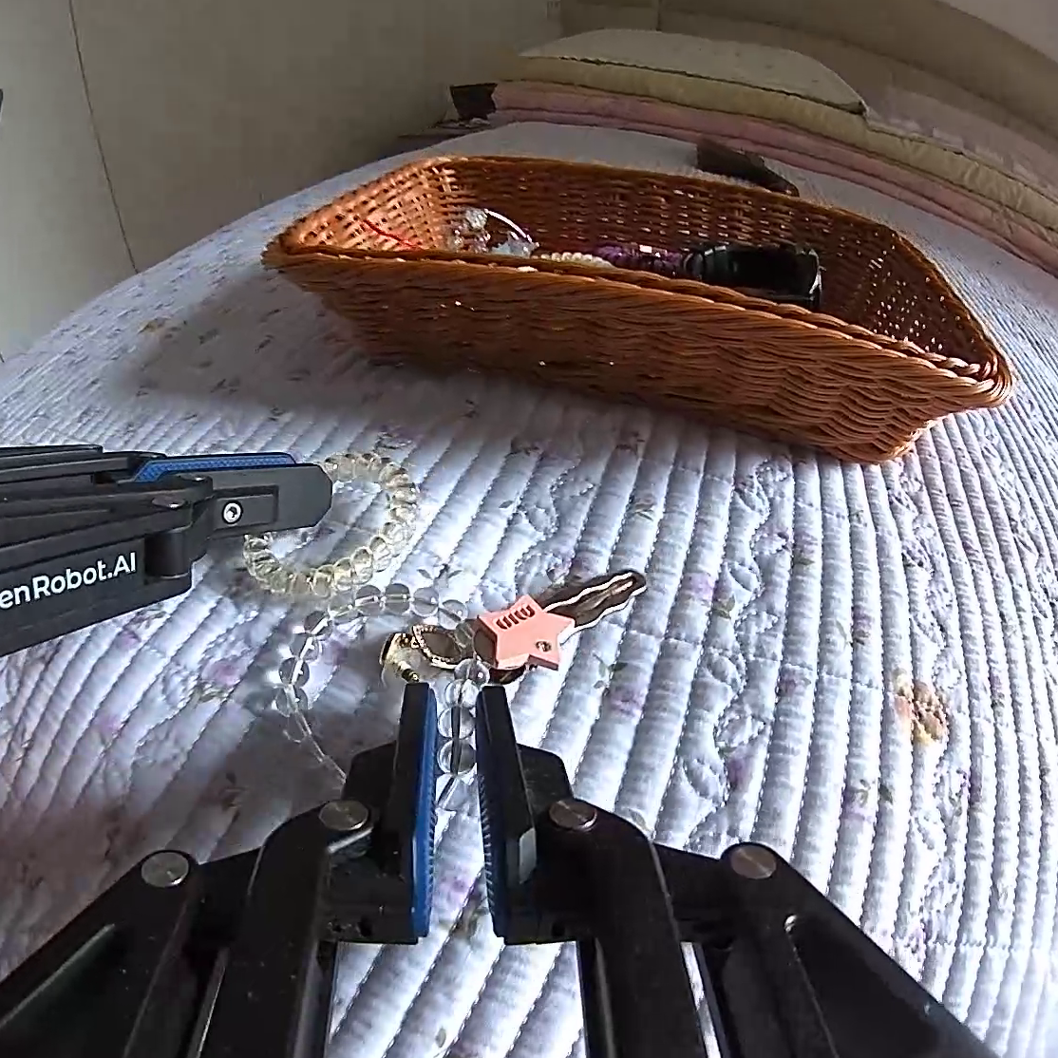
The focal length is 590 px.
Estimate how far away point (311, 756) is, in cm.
13.1
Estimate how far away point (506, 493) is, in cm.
18.6
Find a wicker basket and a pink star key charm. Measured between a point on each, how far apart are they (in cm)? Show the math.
Wicker basket: pixel (852, 380), depth ≈ 14.4 cm
Pink star key charm: pixel (525, 632), depth ≈ 14.0 cm
Offset across the image ≈ 12.9 cm
Depth offset = 14.4 − 14.0 = 0.4 cm
Straight-line distance = √(offset across the image² + depth offset²) = √(12.9² + 0.4²) = 12.9 cm
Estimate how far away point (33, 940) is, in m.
0.094
